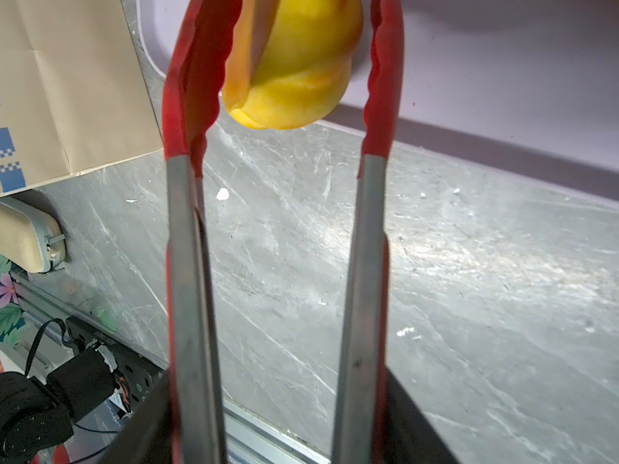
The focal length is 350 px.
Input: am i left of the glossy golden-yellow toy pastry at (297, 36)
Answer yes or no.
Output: Yes.
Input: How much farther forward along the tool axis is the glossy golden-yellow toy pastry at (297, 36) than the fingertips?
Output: 79 mm.
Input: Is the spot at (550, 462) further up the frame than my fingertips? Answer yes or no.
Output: No.
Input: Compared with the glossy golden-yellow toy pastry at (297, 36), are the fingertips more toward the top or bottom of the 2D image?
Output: Bottom.
